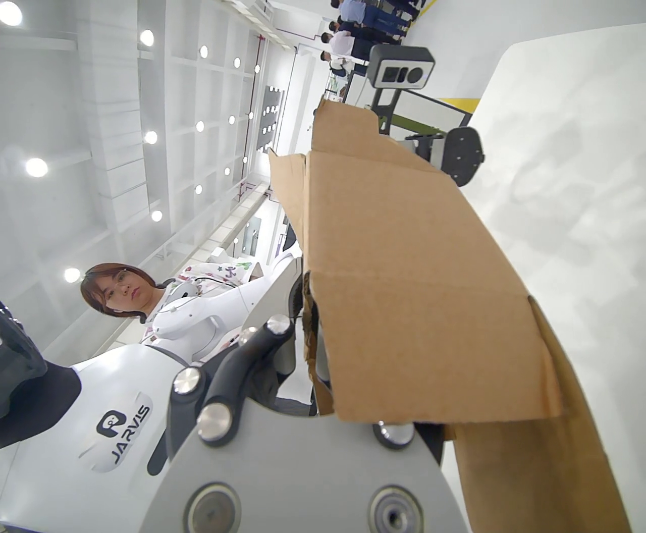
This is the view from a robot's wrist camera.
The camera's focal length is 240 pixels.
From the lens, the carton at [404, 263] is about 0.072 meters away.
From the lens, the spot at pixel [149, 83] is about 3.936 meters away.
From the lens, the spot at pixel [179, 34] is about 3.879 meters away.
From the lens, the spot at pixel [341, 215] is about 0.086 meters away.
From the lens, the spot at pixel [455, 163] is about 0.245 meters away.
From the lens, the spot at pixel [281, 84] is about 5.940 meters away.
